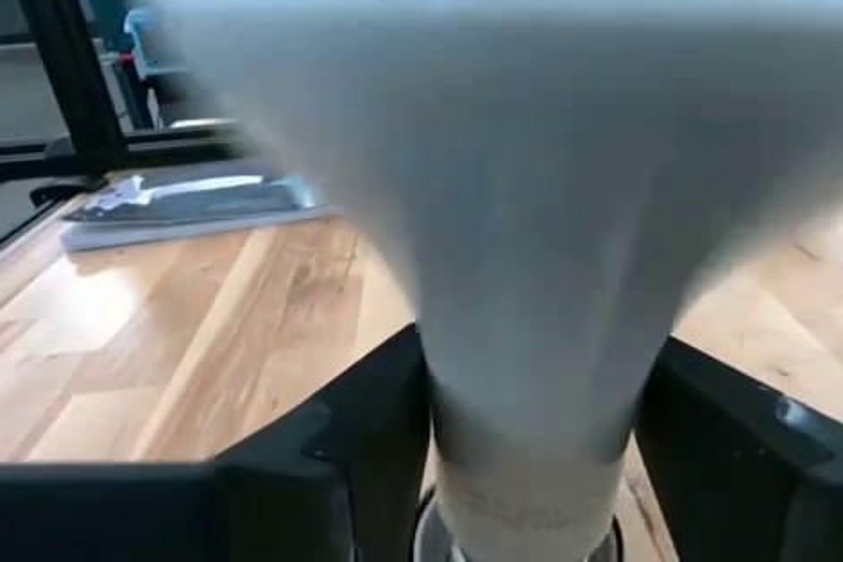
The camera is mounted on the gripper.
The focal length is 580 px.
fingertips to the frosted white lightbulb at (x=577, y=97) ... 6.8 cm
